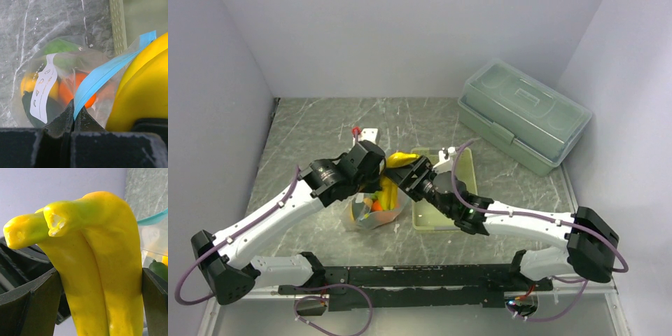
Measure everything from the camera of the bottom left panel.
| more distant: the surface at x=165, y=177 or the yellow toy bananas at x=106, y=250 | the surface at x=165, y=177 |
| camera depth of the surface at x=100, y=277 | 123 mm |
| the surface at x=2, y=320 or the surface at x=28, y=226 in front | the surface at x=2, y=320 |
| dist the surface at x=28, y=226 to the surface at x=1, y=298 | 38 mm |
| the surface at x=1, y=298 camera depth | 85 mm |
